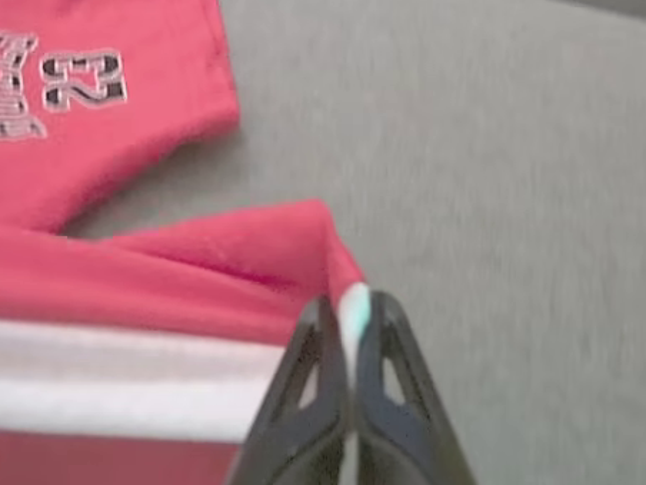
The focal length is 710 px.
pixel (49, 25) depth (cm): 31.0
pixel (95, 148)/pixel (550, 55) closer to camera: pixel (95, 148)
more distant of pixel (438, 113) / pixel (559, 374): pixel (438, 113)
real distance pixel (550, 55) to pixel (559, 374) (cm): 17.7
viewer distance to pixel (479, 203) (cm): 29.3
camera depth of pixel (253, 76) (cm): 32.4
